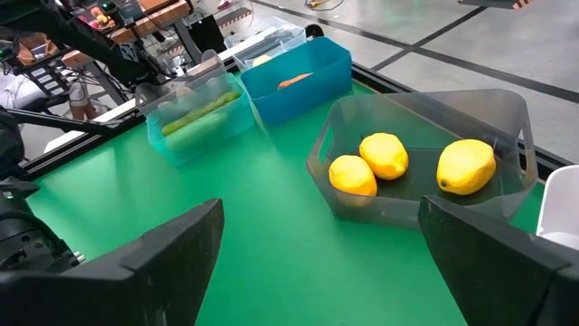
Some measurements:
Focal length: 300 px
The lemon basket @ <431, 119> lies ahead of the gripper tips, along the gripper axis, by 269 mm.
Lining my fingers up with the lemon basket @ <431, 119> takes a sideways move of 166 mm right.
